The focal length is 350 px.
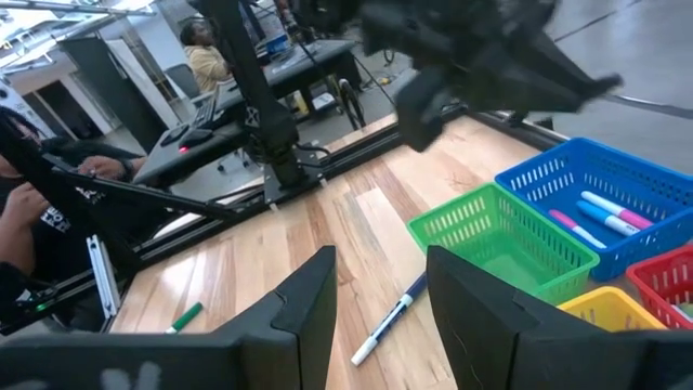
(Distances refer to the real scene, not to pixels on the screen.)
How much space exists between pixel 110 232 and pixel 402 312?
56.8 centimetres

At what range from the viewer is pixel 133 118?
144.64 inches

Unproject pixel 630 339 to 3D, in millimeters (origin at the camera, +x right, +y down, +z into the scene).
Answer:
(30, 15, 37)

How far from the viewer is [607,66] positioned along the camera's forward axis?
236.5 centimetres

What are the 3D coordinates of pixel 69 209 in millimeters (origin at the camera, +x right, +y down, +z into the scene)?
(-478, 23, 597)

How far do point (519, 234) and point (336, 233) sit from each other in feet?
0.849

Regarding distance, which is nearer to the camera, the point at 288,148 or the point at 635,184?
the point at 635,184

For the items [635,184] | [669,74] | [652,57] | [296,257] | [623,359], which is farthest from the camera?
[652,57]

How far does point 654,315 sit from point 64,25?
501.4cm

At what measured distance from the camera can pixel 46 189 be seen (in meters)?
0.572

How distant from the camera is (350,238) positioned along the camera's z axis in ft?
1.680

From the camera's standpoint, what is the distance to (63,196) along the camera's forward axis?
0.586 meters

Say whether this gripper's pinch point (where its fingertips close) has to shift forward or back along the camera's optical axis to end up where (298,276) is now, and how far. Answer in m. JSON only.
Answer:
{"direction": "back", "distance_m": 0.027}

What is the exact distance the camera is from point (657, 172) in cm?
31.9

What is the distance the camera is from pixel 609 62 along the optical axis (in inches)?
94.41

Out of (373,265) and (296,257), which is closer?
(373,265)

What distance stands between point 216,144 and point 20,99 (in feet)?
11.152

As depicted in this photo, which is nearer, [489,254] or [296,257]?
[489,254]

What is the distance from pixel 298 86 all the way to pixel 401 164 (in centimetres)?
57.9

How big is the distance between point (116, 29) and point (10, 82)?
1.165 metres

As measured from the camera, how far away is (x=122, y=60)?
142.55 inches

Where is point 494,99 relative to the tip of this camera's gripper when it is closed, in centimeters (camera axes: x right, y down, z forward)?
(10.2, -9.3, 16.0)

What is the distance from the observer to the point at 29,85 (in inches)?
136.01

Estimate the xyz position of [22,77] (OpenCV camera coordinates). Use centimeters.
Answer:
(-319.5, -116.7, 341.1)

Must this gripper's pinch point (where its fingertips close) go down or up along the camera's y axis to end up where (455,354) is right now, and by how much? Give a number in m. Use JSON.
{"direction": "down", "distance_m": 0.020}

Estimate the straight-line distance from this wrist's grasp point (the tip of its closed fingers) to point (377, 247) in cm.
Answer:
36.8

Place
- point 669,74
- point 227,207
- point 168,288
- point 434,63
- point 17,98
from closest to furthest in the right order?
point 434,63
point 168,288
point 227,207
point 669,74
point 17,98
